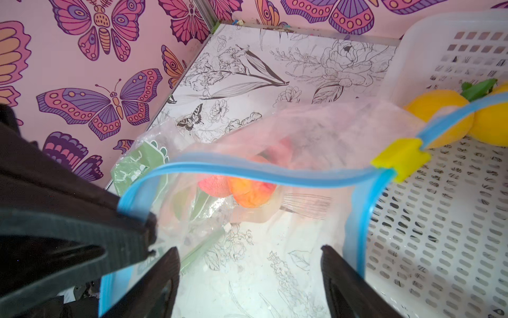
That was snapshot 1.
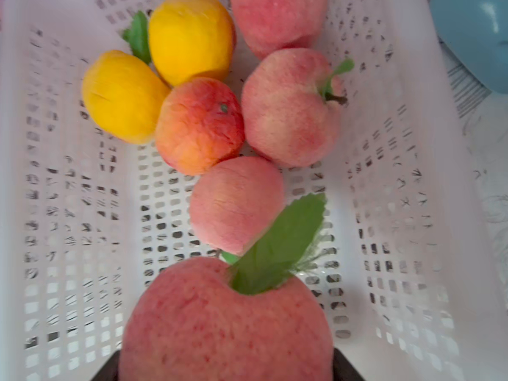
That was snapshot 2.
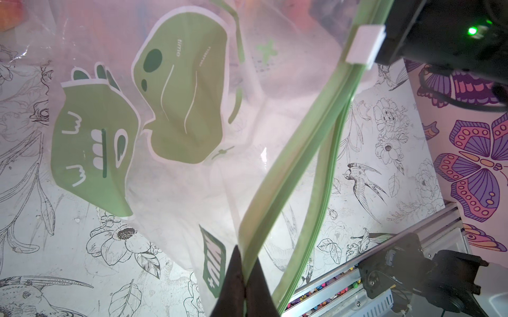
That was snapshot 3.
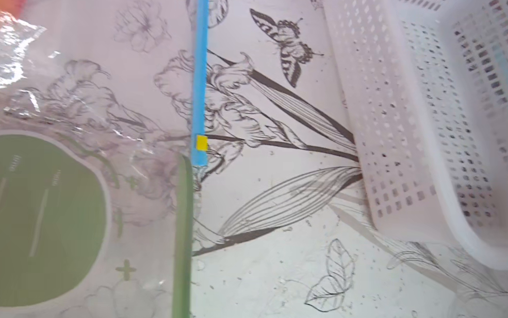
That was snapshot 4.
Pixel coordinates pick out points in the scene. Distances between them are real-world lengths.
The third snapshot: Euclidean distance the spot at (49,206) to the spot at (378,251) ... 62 centimeters
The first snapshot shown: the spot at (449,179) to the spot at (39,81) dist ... 78 centimeters
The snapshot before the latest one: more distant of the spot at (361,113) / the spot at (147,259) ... the spot at (361,113)
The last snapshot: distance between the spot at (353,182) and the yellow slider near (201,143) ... 16 centimeters
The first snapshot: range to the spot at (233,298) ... 30 centimeters
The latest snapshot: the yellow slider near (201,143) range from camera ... 30 centimeters
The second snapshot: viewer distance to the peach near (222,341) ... 7 centimeters
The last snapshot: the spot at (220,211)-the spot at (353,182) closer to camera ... the spot at (220,211)
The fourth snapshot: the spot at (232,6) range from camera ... 39 centimeters
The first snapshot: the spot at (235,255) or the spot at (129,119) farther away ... the spot at (129,119)
